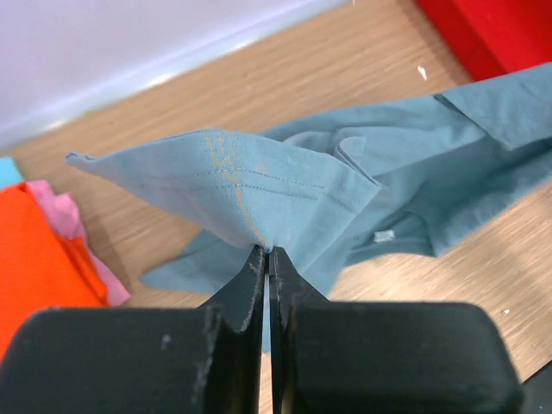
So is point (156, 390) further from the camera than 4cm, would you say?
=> nope
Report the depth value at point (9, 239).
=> In camera coordinates, point (9, 239) has a depth of 38.4cm.
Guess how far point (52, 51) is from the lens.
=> The camera's distance to point (52, 51) comes out to 44.6cm.
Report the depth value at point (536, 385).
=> The distance between the lens and point (536, 385) is 51.0cm.
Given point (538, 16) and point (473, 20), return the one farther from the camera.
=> Of the two, point (538, 16) and point (473, 20), the farther is point (538, 16).
